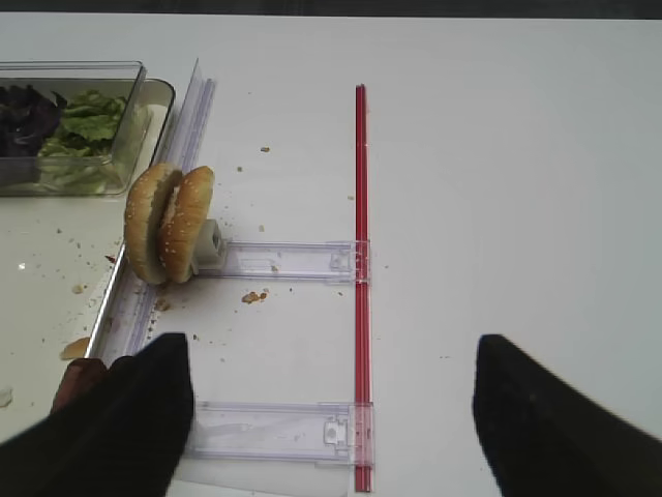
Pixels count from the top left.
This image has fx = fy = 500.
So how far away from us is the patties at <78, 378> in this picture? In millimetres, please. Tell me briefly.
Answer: Around 296 mm.
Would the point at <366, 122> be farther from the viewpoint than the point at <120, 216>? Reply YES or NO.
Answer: YES.
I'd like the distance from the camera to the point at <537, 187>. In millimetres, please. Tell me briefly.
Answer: Maybe 456 mm.
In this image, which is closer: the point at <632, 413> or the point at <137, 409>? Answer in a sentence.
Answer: The point at <137, 409> sits closer.
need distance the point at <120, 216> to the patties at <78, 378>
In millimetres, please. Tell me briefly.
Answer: Best guess: 170 mm.
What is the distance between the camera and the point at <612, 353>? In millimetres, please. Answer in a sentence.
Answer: The point at <612, 353> sits about 360 mm away.
